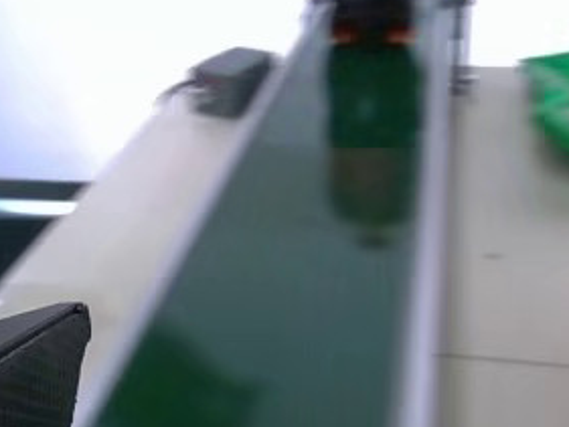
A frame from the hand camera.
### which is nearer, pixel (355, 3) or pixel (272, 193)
pixel (272, 193)

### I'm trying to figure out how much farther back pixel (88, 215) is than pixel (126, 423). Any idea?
28.7 cm

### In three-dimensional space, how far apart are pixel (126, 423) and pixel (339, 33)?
37.5 cm

